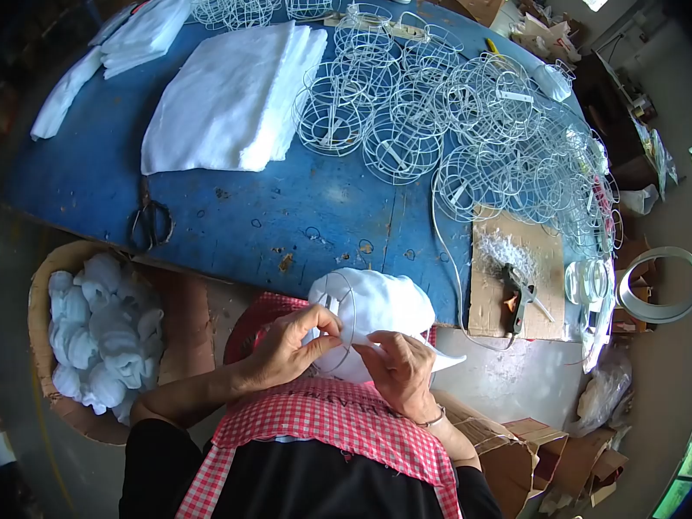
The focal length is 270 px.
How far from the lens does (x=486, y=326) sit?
1.463ft

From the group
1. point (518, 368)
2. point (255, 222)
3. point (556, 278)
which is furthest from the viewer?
point (518, 368)

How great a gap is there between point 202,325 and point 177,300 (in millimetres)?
240

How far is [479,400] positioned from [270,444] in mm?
1303

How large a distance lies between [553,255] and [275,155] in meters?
0.665

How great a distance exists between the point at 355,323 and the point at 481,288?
1.020 feet

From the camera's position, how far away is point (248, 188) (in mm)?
435

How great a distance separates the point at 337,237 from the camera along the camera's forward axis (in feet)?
1.461

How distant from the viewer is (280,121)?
1.405ft

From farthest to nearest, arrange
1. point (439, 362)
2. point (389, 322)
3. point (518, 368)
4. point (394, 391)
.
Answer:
1. point (518, 368)
2. point (439, 362)
3. point (389, 322)
4. point (394, 391)

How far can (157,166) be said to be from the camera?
36.8 cm

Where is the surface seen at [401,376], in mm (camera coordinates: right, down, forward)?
(54, 113, 238)

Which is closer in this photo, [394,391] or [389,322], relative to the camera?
[394,391]

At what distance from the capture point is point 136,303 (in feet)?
2.150

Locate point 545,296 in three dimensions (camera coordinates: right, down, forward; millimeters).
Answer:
(456, 82, 480)

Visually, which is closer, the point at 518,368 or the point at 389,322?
the point at 389,322

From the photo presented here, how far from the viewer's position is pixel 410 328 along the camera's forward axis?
0.311 m

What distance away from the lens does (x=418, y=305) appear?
346mm

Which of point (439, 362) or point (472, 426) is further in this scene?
point (472, 426)

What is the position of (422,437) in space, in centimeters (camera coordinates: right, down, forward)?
(8.2, 19.0, 23.1)

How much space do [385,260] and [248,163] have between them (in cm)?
28.3

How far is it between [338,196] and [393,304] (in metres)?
0.234

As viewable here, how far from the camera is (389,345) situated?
0.244m
